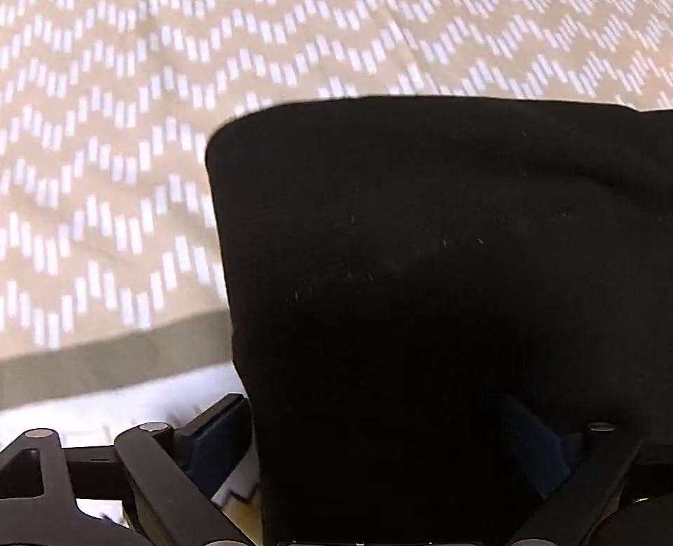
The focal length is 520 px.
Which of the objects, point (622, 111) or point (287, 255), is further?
point (622, 111)

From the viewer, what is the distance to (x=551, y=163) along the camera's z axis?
0.628ft

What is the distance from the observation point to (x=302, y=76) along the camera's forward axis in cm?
23.7

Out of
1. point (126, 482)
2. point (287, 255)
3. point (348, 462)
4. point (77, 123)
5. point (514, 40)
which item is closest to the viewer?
point (126, 482)

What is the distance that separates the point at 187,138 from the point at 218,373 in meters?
0.107

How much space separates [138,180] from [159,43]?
8.1 cm

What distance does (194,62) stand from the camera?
0.778 feet

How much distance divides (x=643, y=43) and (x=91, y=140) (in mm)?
335

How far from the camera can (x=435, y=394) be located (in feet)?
0.489

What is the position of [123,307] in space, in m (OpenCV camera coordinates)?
(-0.084, 0.013, 0.192)

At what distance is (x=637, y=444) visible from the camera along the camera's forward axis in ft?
0.286

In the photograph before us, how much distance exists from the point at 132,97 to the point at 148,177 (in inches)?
1.90

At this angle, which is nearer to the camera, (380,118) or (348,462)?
(348,462)

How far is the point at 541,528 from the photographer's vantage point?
0.212ft

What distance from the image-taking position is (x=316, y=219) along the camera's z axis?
16.9 centimetres

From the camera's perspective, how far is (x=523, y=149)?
19.2 cm

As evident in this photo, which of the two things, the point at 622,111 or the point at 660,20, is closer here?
the point at 622,111

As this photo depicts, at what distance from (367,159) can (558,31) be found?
0.183 metres

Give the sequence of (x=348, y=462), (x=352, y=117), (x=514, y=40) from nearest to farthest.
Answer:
1. (x=348, y=462)
2. (x=352, y=117)
3. (x=514, y=40)

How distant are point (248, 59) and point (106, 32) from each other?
0.271ft

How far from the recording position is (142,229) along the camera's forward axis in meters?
0.206

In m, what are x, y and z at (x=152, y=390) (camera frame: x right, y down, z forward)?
(-0.069, 0.043, 0.182)

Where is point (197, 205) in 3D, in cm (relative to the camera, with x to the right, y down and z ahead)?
(-5.9, -2.8, 21.3)
